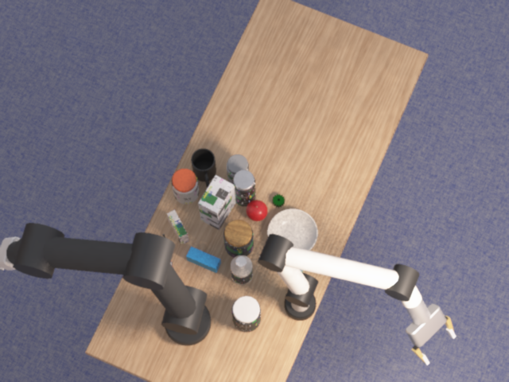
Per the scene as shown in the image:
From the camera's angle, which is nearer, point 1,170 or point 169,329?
point 169,329

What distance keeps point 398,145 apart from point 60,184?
1256mm

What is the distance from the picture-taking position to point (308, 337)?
4302mm

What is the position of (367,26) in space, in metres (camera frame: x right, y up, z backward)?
(0.432, 0.630, -4.700)

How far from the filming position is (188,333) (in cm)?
338.1

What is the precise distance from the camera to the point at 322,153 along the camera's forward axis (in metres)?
3.69

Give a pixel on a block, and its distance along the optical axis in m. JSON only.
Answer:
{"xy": [203, 259], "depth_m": 3.542}

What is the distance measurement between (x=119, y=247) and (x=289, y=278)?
50.5cm

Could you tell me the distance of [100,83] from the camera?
4.63m

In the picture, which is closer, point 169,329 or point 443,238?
point 169,329

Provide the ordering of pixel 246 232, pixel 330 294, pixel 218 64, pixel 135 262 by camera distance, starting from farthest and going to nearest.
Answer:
pixel 218 64
pixel 330 294
pixel 246 232
pixel 135 262

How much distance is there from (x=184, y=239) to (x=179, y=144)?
1.02 metres

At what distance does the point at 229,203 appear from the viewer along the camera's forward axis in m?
3.56

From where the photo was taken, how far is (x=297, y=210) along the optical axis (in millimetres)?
3600

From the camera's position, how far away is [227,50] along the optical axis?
4672mm

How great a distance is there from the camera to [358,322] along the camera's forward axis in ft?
14.17

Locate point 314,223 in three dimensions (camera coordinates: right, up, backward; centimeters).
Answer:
(17.6, -9.4, -358.7)

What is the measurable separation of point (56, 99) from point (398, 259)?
55.59 inches

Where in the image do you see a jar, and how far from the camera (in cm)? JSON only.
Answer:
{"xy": [236, 165], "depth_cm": 357.4}
